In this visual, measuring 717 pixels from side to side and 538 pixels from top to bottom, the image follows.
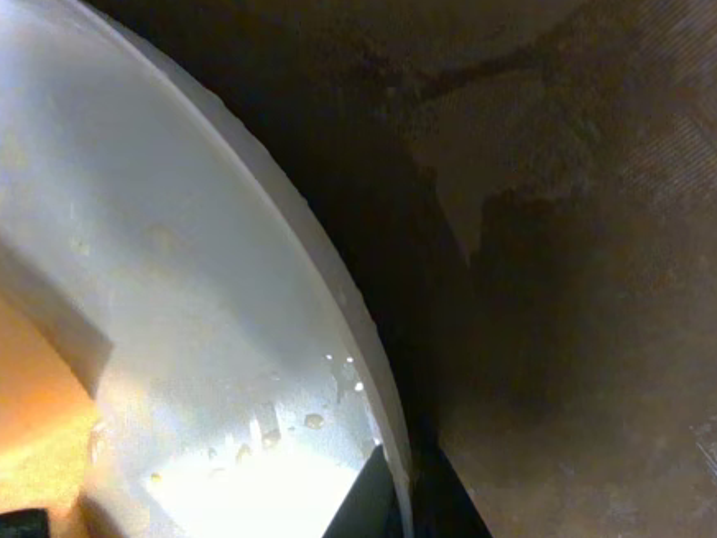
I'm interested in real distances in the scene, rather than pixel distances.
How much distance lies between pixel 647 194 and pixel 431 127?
1.23 inches

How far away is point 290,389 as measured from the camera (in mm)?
100

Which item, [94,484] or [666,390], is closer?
[666,390]

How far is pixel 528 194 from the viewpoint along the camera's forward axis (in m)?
0.075

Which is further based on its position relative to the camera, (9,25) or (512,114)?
(9,25)

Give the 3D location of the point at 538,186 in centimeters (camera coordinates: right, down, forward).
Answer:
(2.6, -1.2, 7.4)

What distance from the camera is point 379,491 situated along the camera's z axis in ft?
0.243

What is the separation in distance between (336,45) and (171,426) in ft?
0.281

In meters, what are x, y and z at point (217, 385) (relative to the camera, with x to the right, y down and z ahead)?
(-0.027, 0.023, 0.108)

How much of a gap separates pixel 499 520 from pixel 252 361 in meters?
0.054

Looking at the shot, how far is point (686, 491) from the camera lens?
78mm

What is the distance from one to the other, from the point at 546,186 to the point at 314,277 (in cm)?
3.9

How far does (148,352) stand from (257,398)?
27 mm

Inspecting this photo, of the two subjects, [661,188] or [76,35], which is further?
[76,35]

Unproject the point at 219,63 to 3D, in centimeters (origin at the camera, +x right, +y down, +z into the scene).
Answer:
(-2.3, -3.4, 9.1)

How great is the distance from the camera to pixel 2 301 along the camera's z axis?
13.3cm

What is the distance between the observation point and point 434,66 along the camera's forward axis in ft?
0.246

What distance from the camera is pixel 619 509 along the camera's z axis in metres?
0.084

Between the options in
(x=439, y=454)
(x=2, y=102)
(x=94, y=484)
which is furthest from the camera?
(x=94, y=484)

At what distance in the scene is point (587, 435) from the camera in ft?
0.270

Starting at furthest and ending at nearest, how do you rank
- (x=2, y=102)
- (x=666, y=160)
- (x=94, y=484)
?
(x=94, y=484), (x=2, y=102), (x=666, y=160)

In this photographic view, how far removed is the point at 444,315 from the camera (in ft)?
0.284
